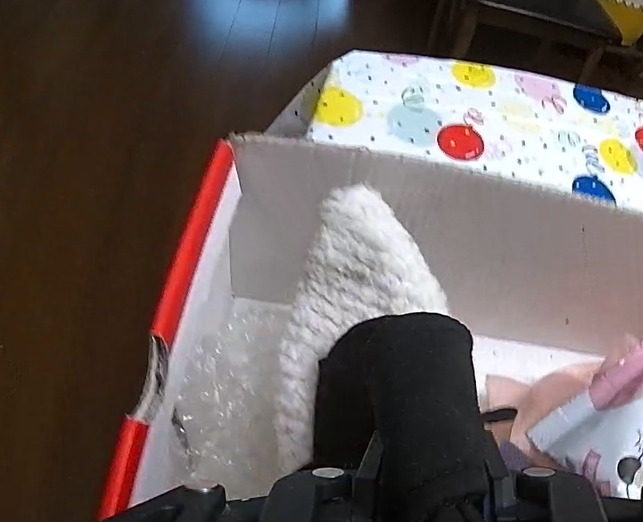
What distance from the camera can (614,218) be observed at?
0.232 meters

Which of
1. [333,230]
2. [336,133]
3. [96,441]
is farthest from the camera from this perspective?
[96,441]

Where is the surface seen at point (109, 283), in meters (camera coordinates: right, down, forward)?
(-0.436, 0.040, 1.139)

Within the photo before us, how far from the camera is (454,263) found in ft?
0.873

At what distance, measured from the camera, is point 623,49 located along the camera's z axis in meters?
1.776

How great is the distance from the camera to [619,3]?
1576 millimetres

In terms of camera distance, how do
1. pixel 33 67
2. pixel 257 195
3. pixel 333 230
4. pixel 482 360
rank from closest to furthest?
pixel 333 230, pixel 257 195, pixel 482 360, pixel 33 67

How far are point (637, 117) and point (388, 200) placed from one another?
0.358m

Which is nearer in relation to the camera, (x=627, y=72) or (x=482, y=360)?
(x=482, y=360)

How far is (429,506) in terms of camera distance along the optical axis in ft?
0.317

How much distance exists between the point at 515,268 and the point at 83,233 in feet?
3.737

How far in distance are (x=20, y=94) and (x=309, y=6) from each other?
3.316 feet

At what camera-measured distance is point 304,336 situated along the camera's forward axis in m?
0.211

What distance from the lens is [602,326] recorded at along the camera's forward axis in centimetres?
28.4

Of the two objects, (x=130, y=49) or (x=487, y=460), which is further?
(x=130, y=49)

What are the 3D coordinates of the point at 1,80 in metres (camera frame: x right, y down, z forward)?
(-1.015, -0.563, 1.551)

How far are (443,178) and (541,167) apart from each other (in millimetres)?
206

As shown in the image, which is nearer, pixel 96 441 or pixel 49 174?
pixel 96 441

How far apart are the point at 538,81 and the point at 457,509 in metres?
0.463

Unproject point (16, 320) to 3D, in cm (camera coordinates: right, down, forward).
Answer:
(-62.7, 10.5, 106.6)

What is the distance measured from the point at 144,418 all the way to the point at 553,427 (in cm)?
15.1

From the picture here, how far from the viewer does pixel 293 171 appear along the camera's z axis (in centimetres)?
23.7

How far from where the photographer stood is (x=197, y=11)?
1.849m
